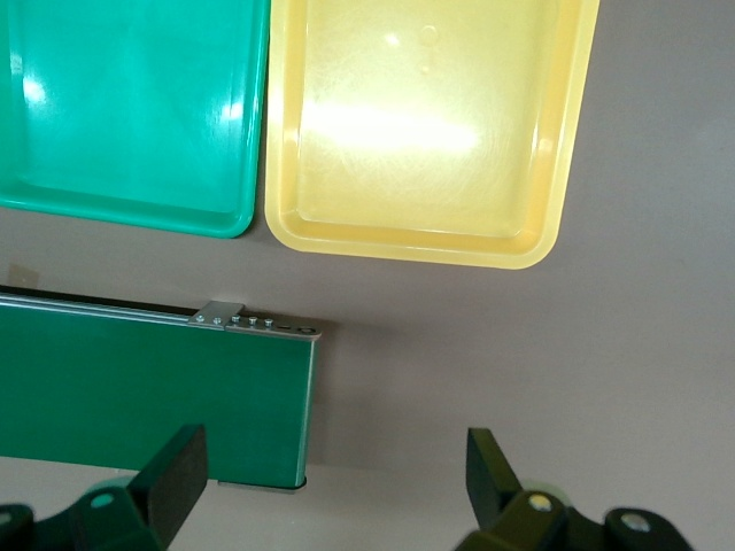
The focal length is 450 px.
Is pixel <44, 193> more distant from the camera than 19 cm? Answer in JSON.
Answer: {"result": true}
